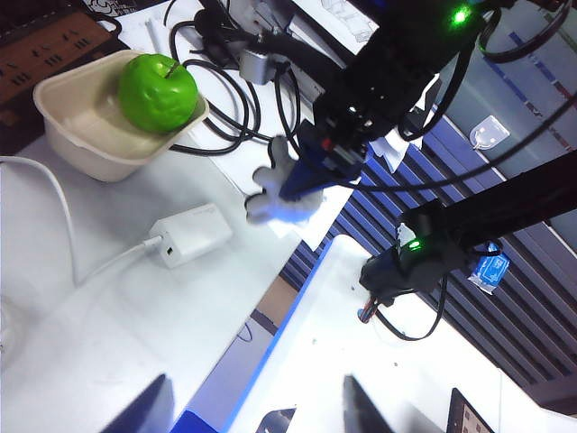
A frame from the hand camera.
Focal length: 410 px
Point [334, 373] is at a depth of 452 mm.
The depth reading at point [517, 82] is 840 mm.
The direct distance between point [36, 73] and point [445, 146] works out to 830 mm.
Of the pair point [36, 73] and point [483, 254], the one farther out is point [483, 254].
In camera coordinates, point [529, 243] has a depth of 999 mm.
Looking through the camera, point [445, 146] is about 964 mm away.
